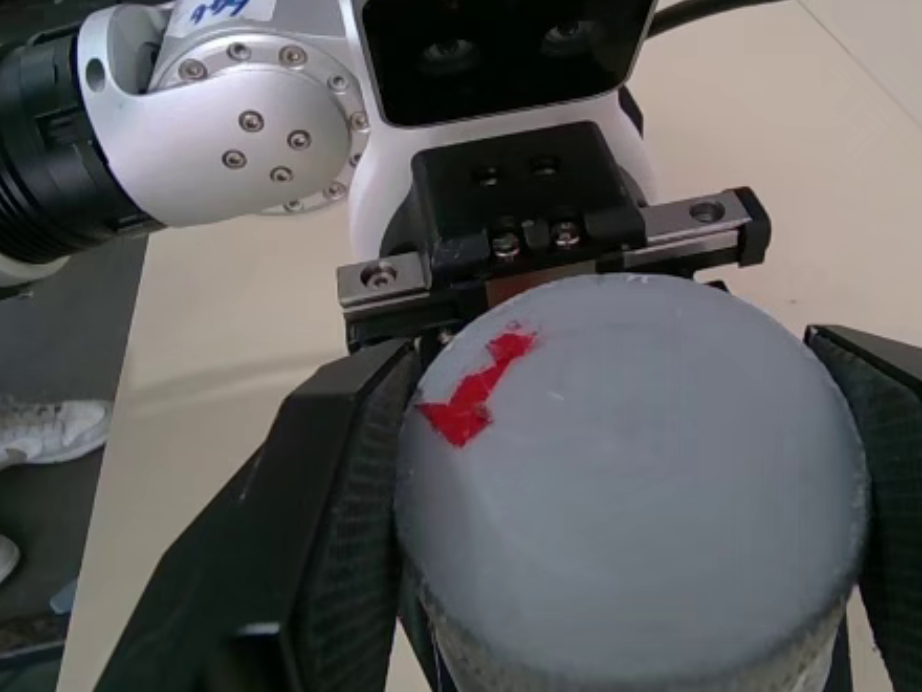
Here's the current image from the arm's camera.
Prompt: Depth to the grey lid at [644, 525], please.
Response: 7.6 cm

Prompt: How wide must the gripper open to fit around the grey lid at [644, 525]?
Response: 4.5 cm

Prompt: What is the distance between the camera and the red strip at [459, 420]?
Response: 8.4 cm

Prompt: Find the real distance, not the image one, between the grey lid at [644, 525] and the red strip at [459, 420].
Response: 2.1 cm

